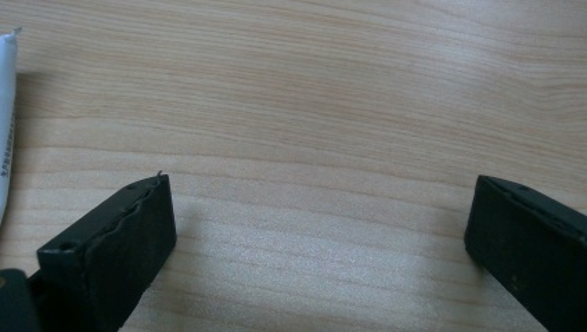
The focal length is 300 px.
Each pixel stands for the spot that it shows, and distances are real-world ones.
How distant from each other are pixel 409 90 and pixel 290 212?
72mm

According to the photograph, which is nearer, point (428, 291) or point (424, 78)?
point (428, 291)

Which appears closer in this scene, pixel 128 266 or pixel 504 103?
pixel 128 266

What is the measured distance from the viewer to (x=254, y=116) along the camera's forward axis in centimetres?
11.9

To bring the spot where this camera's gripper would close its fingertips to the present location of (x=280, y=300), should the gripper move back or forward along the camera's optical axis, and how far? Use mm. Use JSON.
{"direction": "back", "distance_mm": 24}

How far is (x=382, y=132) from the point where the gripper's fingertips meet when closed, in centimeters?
3.2

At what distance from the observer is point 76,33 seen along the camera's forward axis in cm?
14.1

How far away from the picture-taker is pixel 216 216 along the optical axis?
100mm

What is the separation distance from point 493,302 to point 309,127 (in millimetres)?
81

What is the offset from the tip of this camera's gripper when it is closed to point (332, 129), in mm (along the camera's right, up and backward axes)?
(7, 21, -3)

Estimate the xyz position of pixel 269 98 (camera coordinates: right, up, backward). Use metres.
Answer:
(-0.010, 0.027, -0.123)

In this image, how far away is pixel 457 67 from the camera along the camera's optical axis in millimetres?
130

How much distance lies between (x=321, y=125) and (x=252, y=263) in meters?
0.057

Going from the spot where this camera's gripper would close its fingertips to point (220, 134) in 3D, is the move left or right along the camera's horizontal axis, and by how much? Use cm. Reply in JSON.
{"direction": "left", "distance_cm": 3.6}

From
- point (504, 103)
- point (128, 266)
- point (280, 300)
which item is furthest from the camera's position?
point (504, 103)

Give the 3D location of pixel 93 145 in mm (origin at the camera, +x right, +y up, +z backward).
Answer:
(-75, 7, -113)

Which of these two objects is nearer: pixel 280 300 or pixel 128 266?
pixel 128 266

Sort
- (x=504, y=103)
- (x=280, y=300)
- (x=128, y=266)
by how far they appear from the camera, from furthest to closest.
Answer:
(x=504, y=103) > (x=280, y=300) > (x=128, y=266)

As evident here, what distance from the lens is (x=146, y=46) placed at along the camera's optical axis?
137 millimetres

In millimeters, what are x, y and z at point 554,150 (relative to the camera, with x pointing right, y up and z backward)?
(97, 6, -111)

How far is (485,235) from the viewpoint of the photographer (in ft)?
0.254

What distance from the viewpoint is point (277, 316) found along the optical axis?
8.7 cm

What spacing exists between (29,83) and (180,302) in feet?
0.380

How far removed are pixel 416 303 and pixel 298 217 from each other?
4.3 centimetres

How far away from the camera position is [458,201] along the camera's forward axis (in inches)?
4.02

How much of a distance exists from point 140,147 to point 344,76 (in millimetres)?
86

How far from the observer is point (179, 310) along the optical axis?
0.087 meters
